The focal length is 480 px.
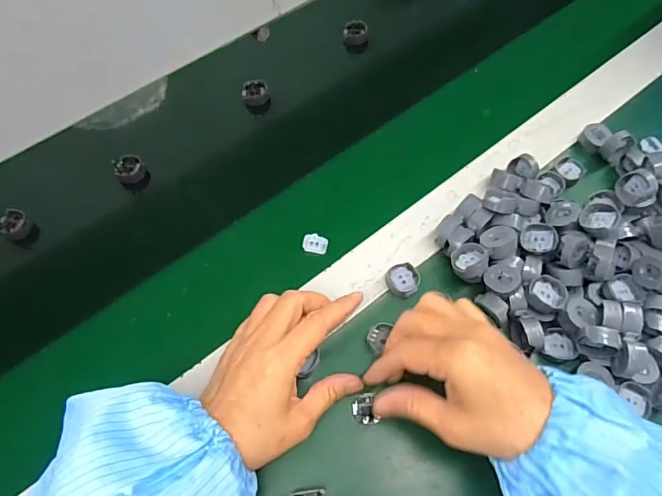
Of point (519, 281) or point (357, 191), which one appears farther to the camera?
point (357, 191)

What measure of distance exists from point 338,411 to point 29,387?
0.270 meters

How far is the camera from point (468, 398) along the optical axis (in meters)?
0.285

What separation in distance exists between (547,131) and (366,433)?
0.348 m

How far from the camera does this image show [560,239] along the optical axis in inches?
15.11

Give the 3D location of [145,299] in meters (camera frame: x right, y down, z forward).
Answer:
(-0.160, 0.044, 0.413)

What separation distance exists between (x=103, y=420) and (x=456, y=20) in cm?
129.0

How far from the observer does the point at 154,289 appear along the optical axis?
0.415m

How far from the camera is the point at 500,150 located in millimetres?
475

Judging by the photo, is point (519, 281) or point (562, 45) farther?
point (562, 45)

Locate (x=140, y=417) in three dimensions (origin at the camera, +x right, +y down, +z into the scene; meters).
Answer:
(-0.114, 0.102, 0.287)

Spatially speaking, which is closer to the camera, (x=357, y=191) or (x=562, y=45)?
(x=357, y=191)

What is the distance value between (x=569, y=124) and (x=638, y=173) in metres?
0.131

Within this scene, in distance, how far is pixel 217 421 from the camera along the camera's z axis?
1.010 ft

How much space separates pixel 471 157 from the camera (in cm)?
47.9

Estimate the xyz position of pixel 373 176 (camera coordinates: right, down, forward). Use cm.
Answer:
(4.2, -7.0, 47.2)

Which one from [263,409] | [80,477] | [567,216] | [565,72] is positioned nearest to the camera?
[80,477]

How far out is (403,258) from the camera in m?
0.418

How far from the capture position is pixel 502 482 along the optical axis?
0.918ft

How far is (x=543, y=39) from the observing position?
54.1 cm

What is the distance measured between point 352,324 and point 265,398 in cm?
10.7

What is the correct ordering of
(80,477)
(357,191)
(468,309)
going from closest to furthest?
1. (80,477)
2. (468,309)
3. (357,191)

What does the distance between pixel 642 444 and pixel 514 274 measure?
0.149m
